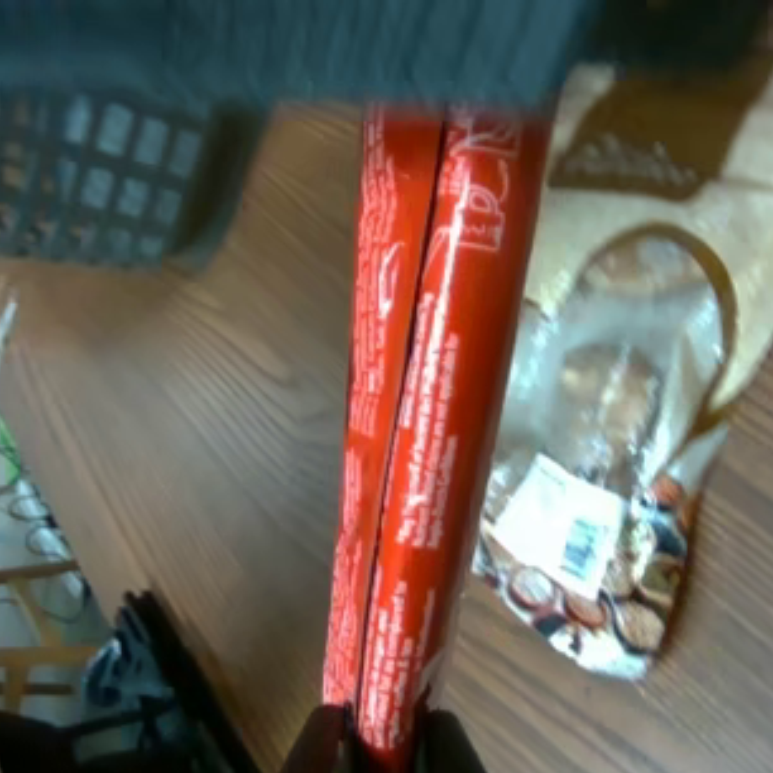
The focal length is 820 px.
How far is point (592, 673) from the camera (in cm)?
32.5
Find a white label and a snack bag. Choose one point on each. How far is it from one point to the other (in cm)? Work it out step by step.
White label: at (559, 526), depth ≈ 30.5 cm
Snack bag: at (711, 165), depth ≈ 28.4 cm
Offset across the image ≈ 13.7 cm
Depth offset = 30.5 − 28.4 = 2.1 cm
Distance = √(offset across the image² + depth offset²) = √(13.7² + 2.1²) = 13.9 cm
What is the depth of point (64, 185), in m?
0.456
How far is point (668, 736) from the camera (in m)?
0.301
